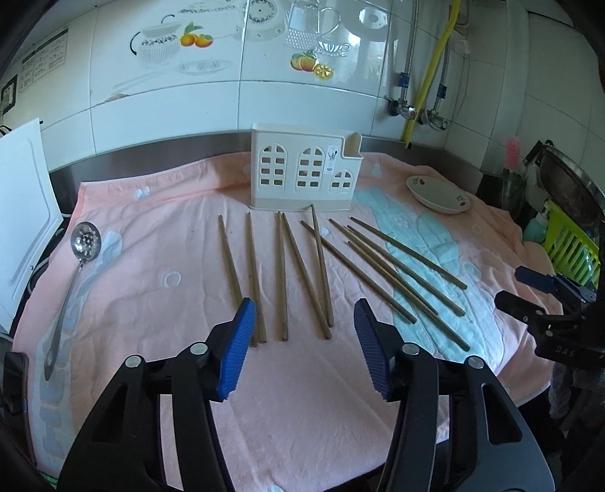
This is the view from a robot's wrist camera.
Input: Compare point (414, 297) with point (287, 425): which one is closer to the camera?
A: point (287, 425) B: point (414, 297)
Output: A
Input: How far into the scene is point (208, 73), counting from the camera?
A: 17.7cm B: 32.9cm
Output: B
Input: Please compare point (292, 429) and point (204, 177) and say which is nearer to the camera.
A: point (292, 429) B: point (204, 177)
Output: A
